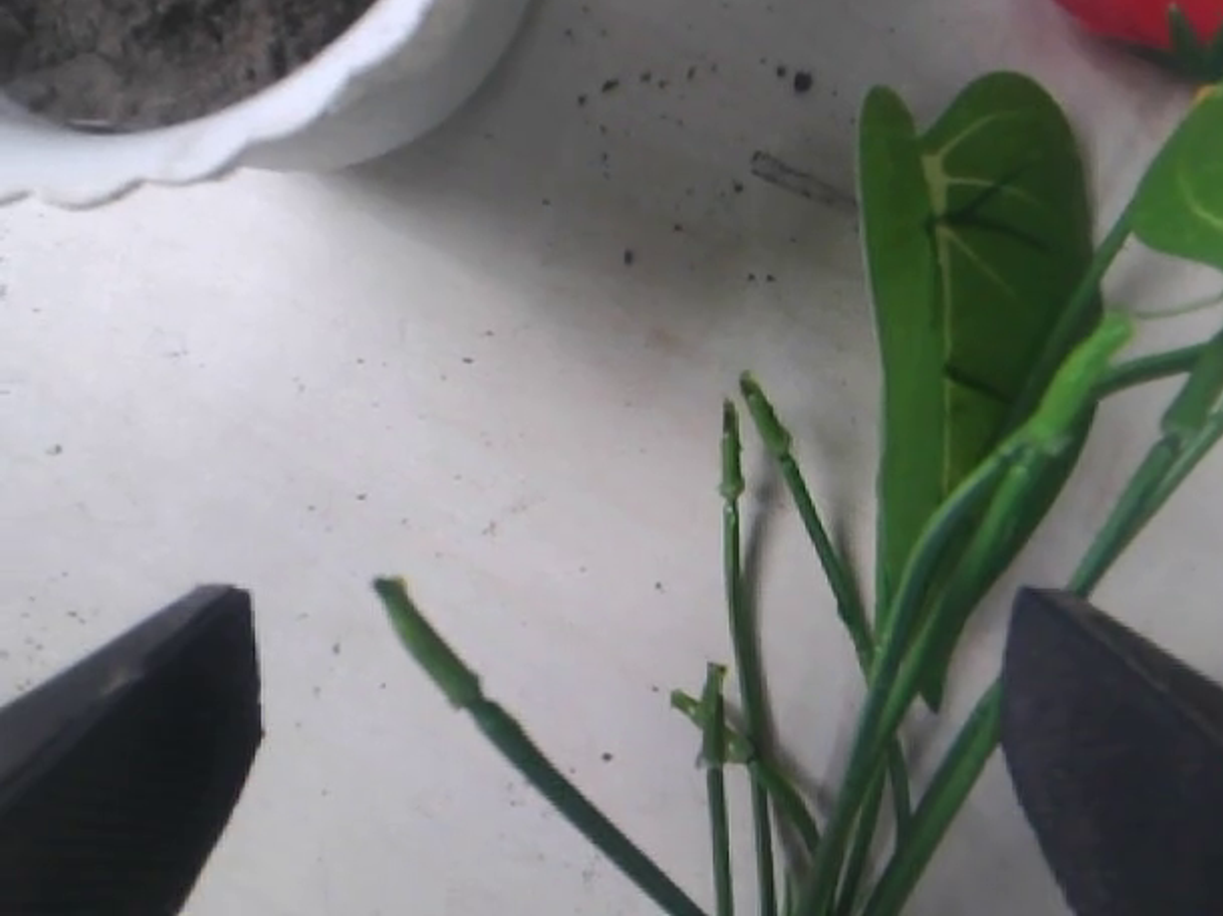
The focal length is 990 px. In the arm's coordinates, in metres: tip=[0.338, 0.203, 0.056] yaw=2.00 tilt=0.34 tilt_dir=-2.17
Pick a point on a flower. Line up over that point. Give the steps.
Flower: at (1193, 11)
Where the gripper would land: (699, 528)
Error right in the image ≈ 0.085 m
Error up in the image ≈ 0.096 m
Image right, in the arm's axes = (cos(yaw), sin(yaw)) = (cos(2.00), sin(2.00)) = (-0.416, 0.909)
Image up, in the arm's axes = (-sin(yaw), cos(yaw)) = (-0.909, -0.416)
Move = error right × image right + error up × image up = 0.085 × (-0.416, 0.909) + 0.096 × (-0.909, -0.416) = (-0.123, 0.037) m
Target = tip + move = (0.338, 0.203) + (-0.123, 0.037) = (0.215, 0.240) m
Distance to move = √((-0.123)² + 0.037²) = 0.128 m
Lined up to begin with (within 0.02 m)? 0.128 ≥ 0.02, so no
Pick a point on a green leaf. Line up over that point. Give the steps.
Green leaf: at (974, 203)
Where the gripper would land: (699, 528)
Error right in the image ≈ 0.047 m
Error up in the image ≈ 0.061 m
Image right, in the arm's axes = (cos(yaw), sin(yaw)) = (cos(2.00), sin(2.00)) = (-0.416, 0.909)
Image up, in the arm's axes = (-sin(yaw), cos(yaw)) = (-0.909, -0.416)
Move = error right × image right + error up × image up = 0.047 × (-0.416, 0.909) + 0.061 × (-0.909, -0.416) = (-0.075, 0.017) m
Target = tip + move = (0.338, 0.203) + (-0.075, 0.017) = (0.263, 0.220) m
Distance to move = √((-0.075)² + 0.017²) = 0.077 m
Lined up to begin with (within 0.02 m)? 0.077 ≥ 0.02, so no
